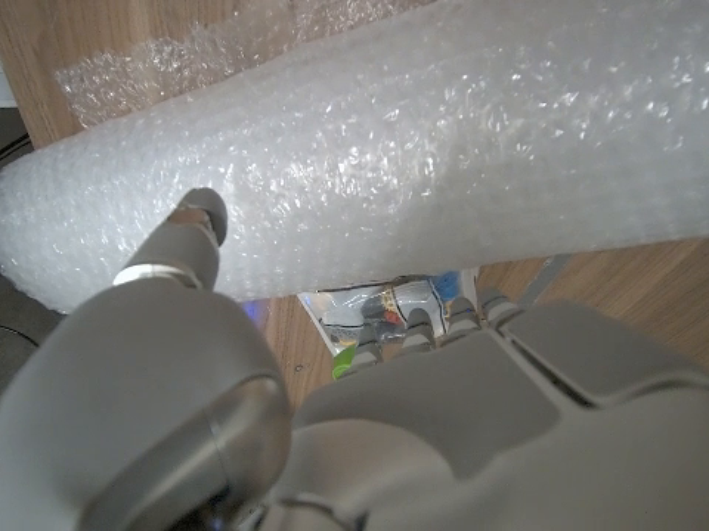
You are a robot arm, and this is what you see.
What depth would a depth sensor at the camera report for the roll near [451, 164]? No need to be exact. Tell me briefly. About 137 millimeters from the camera.
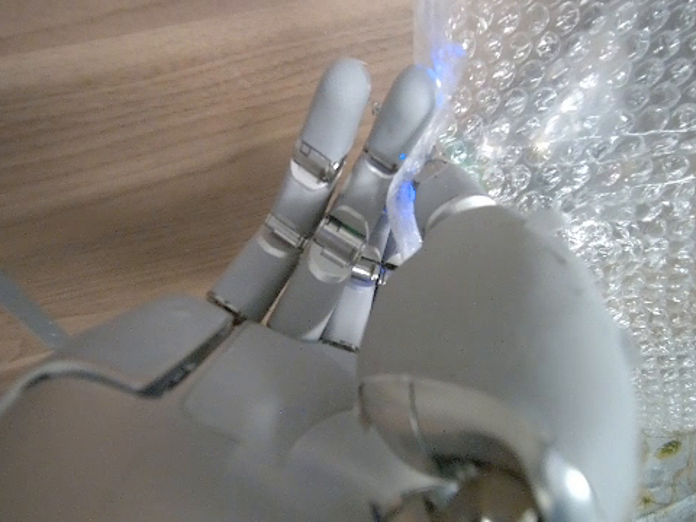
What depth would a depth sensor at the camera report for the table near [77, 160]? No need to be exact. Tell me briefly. About 197 millimeters from the camera.
